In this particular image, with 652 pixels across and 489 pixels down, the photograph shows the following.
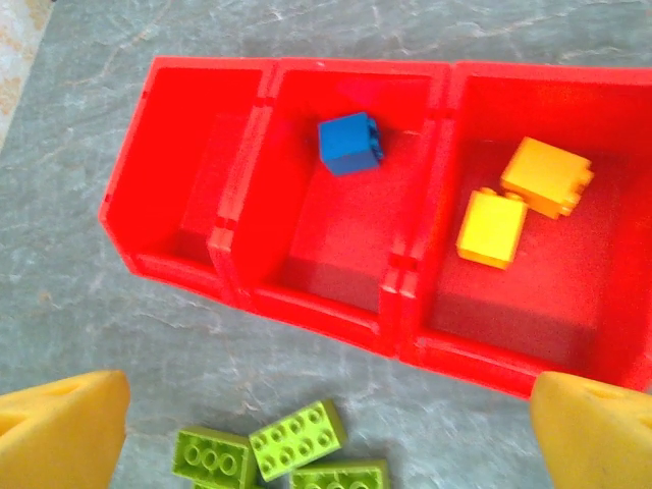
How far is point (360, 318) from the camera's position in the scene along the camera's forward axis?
0.251 metres

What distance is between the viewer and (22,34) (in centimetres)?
58.5

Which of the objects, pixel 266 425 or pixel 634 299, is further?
pixel 266 425

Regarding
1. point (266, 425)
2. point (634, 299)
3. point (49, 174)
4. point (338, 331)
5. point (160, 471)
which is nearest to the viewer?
point (634, 299)

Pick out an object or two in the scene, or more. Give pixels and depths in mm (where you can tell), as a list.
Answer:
- red tray (317,306): 262 mm
- green brick (341,477)

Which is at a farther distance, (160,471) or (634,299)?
(160,471)

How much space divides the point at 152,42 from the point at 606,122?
1.498 ft

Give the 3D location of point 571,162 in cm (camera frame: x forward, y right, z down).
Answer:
(23.8, 14.5, -4.7)

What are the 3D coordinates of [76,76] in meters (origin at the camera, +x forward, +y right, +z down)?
(0.490, -0.315, -0.204)

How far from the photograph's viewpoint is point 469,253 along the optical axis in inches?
9.94

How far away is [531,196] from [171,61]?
0.287 meters

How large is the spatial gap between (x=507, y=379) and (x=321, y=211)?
0.181 meters

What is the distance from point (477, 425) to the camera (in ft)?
0.843

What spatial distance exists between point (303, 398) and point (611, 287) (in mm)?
219

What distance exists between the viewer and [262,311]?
0.289 metres

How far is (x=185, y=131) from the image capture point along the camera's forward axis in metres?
0.359

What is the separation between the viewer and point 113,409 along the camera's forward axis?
8.7 cm

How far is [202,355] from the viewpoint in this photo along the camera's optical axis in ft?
1.116
